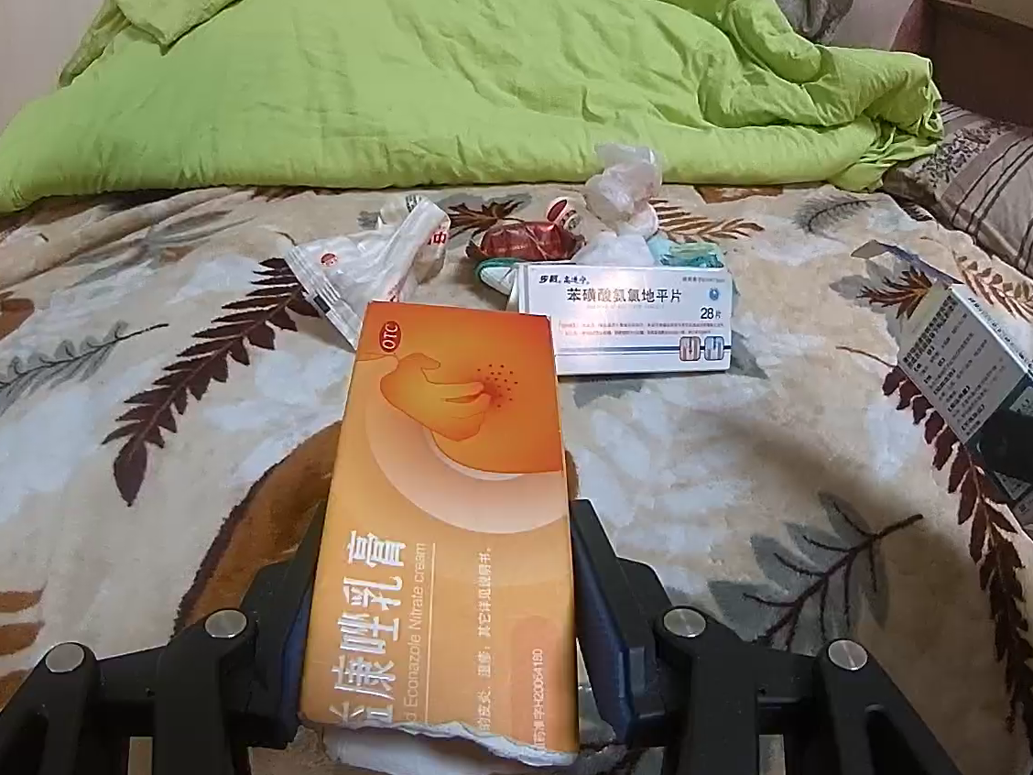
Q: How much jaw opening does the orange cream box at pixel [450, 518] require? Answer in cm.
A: 4.5
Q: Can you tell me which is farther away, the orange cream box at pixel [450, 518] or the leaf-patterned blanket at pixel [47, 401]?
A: leaf-patterned blanket
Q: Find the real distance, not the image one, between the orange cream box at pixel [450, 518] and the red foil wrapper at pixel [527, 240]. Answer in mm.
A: 261
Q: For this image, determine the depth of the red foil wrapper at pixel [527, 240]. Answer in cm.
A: 33.6
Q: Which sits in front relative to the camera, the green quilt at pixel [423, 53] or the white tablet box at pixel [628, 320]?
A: white tablet box
